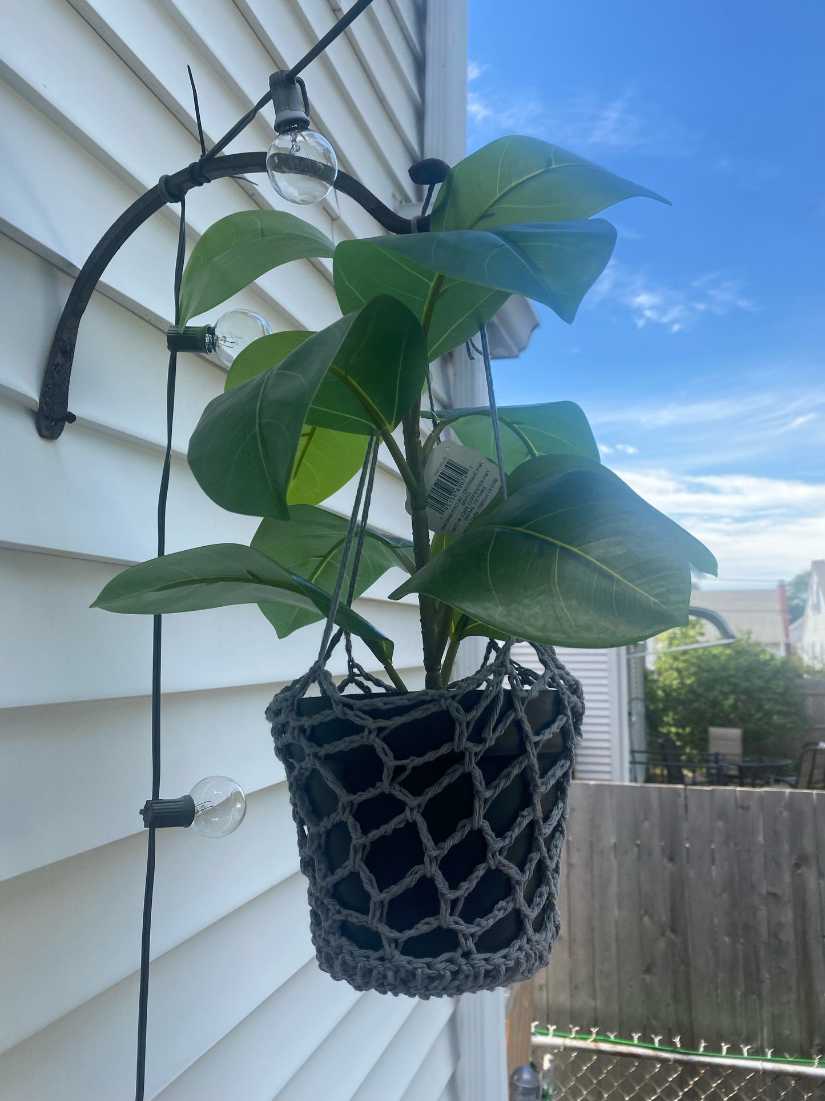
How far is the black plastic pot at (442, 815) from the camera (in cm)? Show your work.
Edges: (277, 750), (571, 750)
Real size ≈ 18.4 cm
Size in the image = 571 − 277 = 294 px
Focal length ≈ 750 px
Depth = focal length × real size ÷ size in the image = 750 × 18.4 ÷ 294 = 46.9 cm
